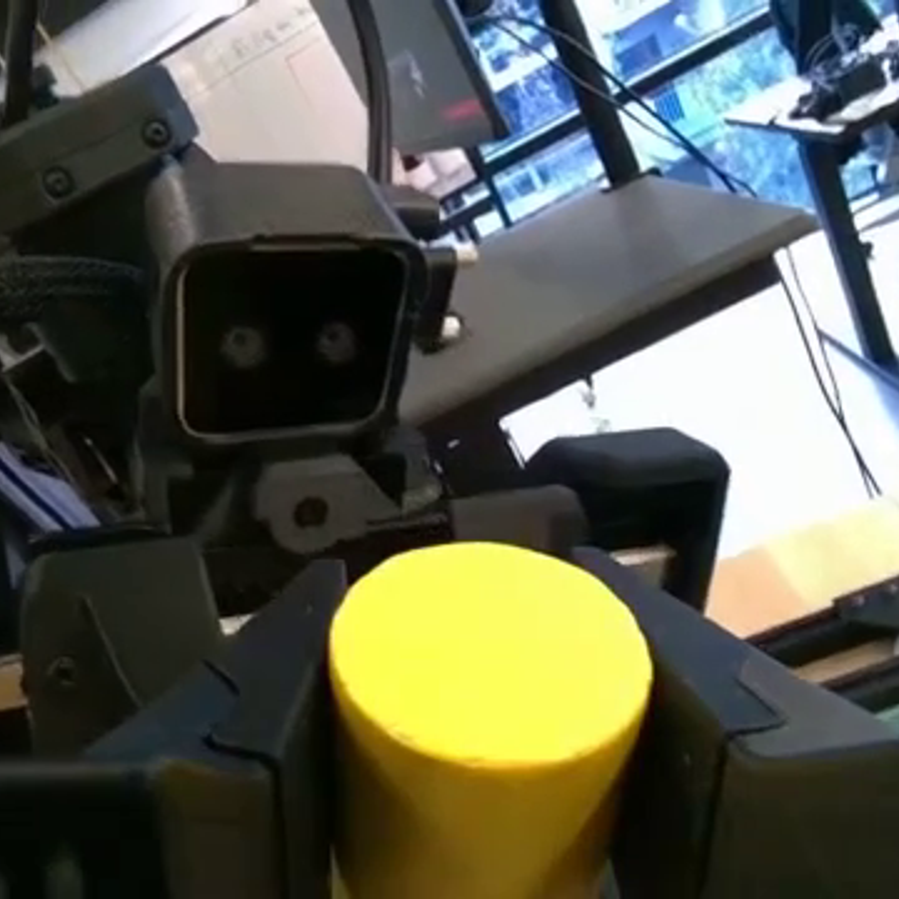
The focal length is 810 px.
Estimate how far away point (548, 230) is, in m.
1.117
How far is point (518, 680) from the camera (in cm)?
7.2
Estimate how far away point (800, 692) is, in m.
0.068
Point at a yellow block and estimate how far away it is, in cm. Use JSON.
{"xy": [490, 650], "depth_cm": 7.6}
